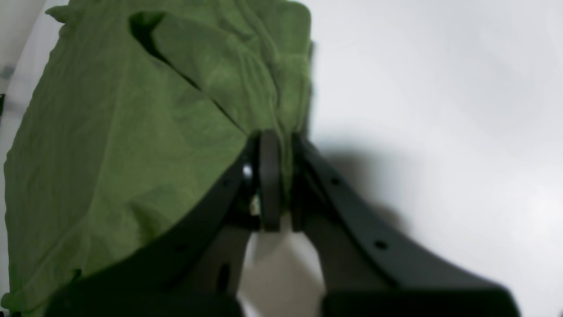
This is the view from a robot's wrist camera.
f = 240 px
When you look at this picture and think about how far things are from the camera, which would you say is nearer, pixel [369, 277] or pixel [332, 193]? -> pixel [369, 277]
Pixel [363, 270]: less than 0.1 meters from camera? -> yes
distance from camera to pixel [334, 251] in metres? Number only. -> 0.074
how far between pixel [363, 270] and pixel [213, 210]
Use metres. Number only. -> 0.044
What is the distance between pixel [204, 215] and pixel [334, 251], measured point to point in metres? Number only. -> 0.040
